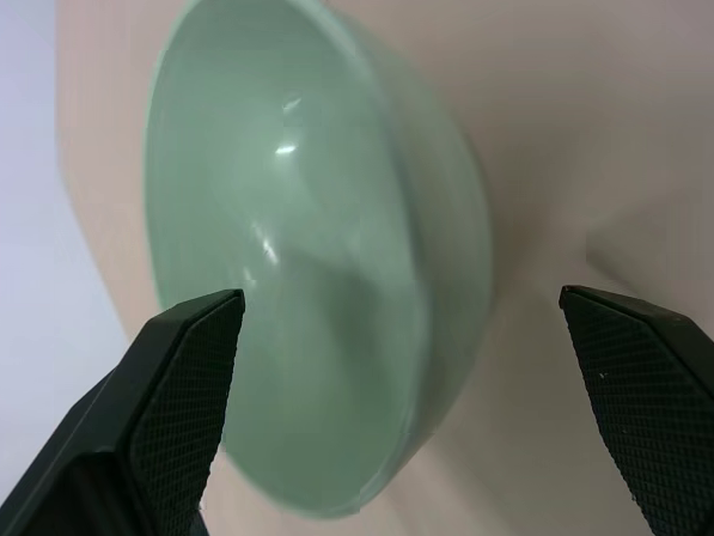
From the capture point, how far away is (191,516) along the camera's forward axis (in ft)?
0.236

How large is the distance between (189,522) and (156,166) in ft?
0.418

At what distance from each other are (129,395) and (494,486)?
0.102m

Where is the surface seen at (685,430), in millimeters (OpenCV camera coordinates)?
(46, 23, 66)

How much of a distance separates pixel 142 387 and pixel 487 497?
106 millimetres

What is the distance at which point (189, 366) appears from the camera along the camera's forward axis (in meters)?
0.072

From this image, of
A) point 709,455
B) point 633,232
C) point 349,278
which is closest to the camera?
point 709,455

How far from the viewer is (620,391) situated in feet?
0.264

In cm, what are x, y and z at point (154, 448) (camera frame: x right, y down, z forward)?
(-2.6, 2.4, 6.1)

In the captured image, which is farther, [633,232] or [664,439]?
[633,232]

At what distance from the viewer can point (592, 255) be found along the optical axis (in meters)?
0.106

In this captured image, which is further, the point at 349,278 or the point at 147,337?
the point at 349,278

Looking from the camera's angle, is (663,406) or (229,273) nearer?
(663,406)

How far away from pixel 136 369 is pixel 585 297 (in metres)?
0.080

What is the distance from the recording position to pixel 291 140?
152 millimetres

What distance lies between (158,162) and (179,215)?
20 mm

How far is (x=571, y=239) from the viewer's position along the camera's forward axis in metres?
0.108

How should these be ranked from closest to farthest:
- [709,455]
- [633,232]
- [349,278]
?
[709,455] < [633,232] < [349,278]

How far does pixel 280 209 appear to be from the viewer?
0.161 meters

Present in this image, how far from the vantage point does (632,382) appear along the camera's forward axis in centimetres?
7.7

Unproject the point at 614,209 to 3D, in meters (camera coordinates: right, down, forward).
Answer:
(0.057, -0.013, 0.103)

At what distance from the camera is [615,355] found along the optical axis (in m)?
0.082
